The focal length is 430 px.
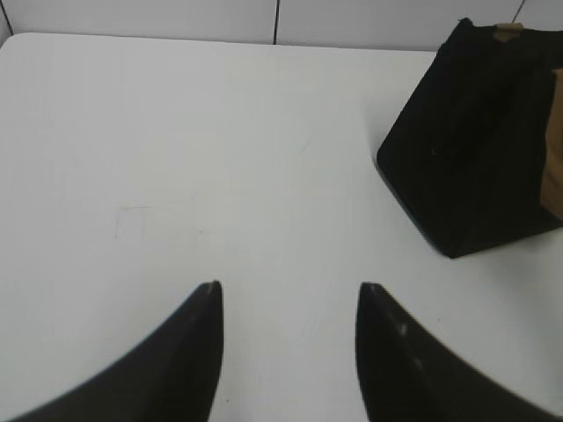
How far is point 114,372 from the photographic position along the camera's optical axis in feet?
0.247

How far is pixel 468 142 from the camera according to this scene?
382mm

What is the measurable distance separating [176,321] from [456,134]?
357mm

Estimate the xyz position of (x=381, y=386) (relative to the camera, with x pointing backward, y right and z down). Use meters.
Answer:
(-0.095, 0.021, 0.041)

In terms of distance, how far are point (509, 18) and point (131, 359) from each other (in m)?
0.738

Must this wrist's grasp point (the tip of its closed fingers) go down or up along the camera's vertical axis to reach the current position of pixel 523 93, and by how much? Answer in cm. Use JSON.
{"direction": "up", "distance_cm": 11.1}

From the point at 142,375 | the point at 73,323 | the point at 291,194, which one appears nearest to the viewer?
the point at 142,375

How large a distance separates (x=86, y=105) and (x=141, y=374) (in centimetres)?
56.4

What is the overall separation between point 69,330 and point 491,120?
391 mm

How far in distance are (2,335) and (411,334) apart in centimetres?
38.3

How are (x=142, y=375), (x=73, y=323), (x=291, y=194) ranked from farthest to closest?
1. (x=291, y=194)
2. (x=73, y=323)
3. (x=142, y=375)

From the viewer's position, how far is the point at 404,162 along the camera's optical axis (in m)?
0.467

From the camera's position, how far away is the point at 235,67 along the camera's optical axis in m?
0.658

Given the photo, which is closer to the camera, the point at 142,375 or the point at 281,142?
the point at 142,375

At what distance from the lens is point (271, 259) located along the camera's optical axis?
43.0 cm

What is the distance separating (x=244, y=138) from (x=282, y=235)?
0.524ft

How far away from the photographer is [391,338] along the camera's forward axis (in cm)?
8.9

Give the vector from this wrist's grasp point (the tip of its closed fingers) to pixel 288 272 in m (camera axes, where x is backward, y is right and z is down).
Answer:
(-0.301, 0.003, 0.039)

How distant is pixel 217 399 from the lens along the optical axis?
0.338 m

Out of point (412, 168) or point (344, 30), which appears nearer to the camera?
point (412, 168)

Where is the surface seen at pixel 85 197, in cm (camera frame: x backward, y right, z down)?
(-46.5, -21.2, -0.2)

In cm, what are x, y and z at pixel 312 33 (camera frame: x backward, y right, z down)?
(-67.4, 4.5, -25.7)

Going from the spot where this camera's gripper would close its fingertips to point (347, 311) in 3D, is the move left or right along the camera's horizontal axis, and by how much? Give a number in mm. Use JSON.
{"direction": "right", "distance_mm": 55}

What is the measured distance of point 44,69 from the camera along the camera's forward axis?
2.018 feet

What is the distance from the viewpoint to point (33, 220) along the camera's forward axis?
0.439 metres

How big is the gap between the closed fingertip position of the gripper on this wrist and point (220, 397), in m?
0.256

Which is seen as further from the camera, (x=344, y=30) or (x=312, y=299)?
(x=344, y=30)
